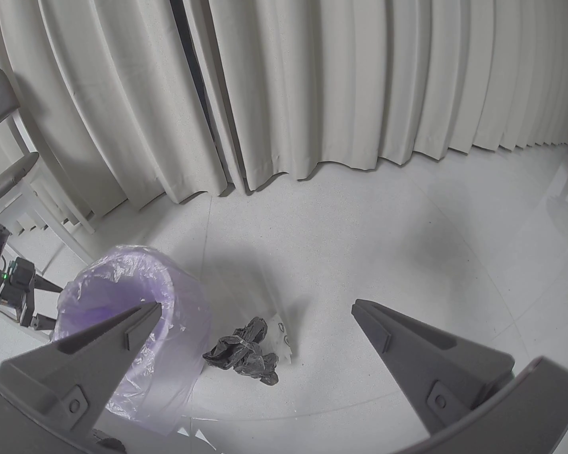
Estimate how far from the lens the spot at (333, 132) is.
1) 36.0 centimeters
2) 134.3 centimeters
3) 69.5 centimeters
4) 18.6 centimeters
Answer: 3
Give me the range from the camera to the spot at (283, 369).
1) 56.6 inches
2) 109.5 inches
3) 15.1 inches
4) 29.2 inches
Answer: 3
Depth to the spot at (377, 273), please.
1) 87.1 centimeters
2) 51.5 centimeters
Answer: 2
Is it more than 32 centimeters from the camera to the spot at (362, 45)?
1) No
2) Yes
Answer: 2
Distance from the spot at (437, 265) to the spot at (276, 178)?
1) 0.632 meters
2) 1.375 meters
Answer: 1
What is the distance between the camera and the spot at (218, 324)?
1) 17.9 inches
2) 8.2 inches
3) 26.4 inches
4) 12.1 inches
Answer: 1
